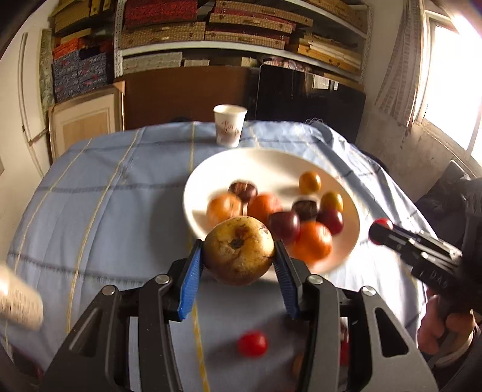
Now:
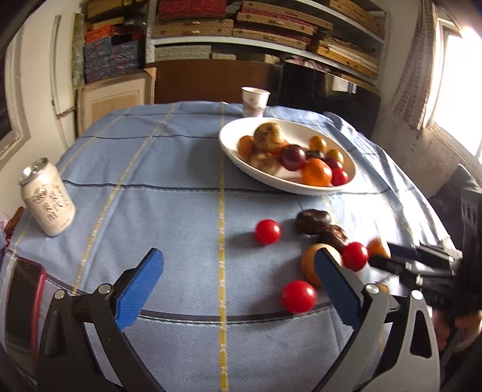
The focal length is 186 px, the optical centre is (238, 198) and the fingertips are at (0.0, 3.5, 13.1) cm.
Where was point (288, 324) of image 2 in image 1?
out of view
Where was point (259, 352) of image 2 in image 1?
out of view
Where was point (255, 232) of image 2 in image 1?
[238, 346]
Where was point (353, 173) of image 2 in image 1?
[357, 225]
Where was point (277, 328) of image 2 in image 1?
out of view
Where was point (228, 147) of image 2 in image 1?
[194, 212]
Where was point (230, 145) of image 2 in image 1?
[199, 205]
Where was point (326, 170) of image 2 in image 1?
[325, 239]
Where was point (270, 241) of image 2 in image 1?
[257, 355]
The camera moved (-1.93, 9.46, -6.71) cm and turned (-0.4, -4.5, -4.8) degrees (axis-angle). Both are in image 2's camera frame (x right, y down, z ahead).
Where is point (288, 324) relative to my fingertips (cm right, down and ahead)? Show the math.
Match in image 1: out of view, so can't triangulate
Depth ≈ 13.5 cm
Right of the camera ≈ 4.5 cm
Down from the camera ≈ 11.3 cm
From the fingertips = (right, down, depth) − fingertips = (4.5, 11.3, 13.5) − (0.0, 3.5, 13.1) = (4.5, 7.8, 0.4) cm
Between the fingers? no
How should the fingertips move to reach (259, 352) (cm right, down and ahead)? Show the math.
Match in image 1: out of view, so can't triangulate
Depth ≈ 11.4 cm
Right of the camera ≈ 1.8 cm
Down from the camera ≈ 12.6 cm
From the fingertips = (right, down, depth) − fingertips = (1.8, 12.6, 11.4) − (0.0, 3.5, 13.1) = (1.8, 9.1, -1.7) cm
Between the fingers? no
